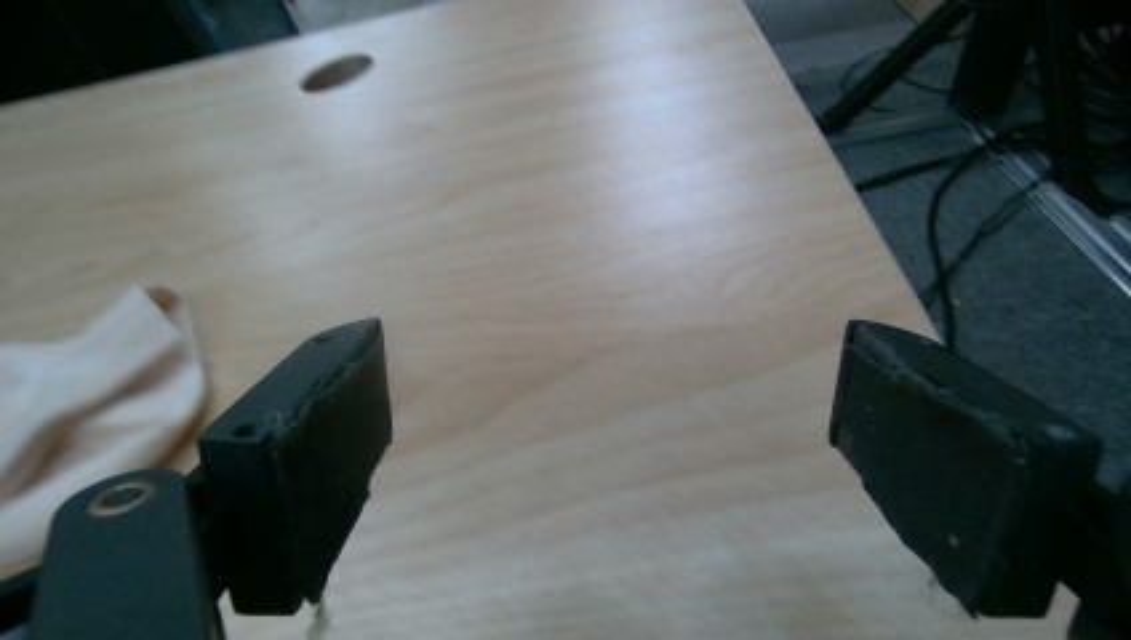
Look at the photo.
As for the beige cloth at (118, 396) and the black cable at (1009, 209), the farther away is the black cable.
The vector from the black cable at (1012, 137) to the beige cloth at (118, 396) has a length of 1531 mm.
